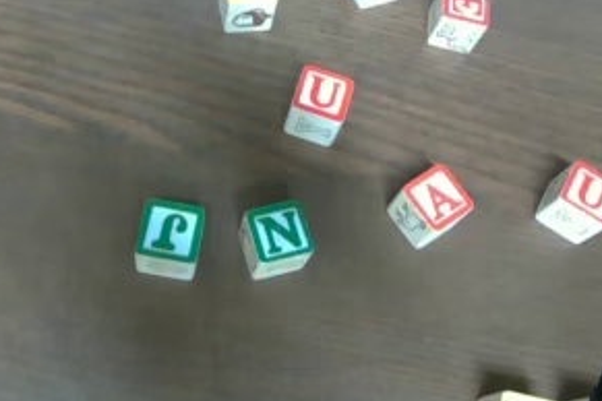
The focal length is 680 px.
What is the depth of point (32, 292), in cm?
33.8
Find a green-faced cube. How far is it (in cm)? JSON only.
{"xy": [168, 242], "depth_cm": 32.8}
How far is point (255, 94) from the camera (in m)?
0.406
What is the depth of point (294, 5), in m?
0.439
